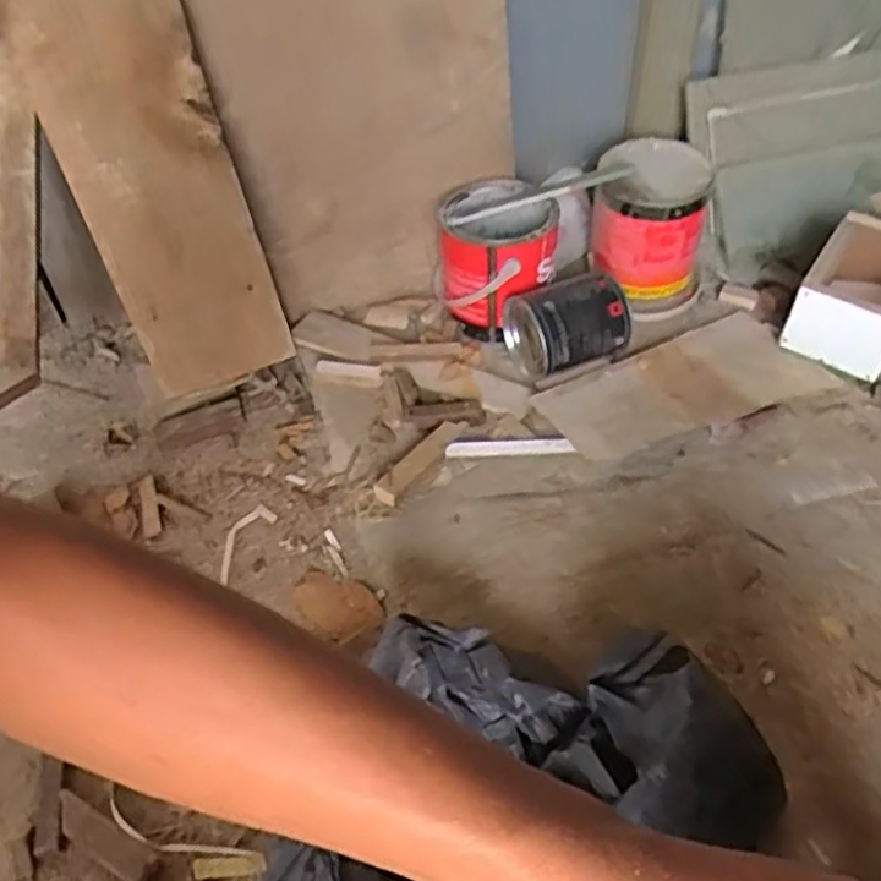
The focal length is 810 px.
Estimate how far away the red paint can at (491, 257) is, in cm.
106.6
